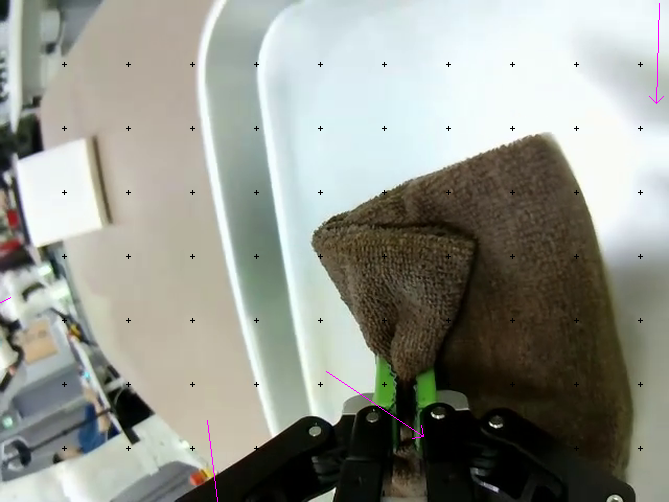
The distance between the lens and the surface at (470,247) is 0.116 m.
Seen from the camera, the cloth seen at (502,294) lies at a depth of 0.117 m.
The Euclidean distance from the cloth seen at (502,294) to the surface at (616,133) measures 0.064 m.
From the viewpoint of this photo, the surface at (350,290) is 0.138 m away.
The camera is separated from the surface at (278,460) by 0.091 m.
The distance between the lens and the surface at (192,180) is 0.234 m.
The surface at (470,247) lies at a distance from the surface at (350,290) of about 0.046 m.
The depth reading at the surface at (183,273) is 0.288 m.
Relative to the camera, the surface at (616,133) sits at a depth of 0.083 m.
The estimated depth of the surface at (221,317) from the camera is 0.266 m.
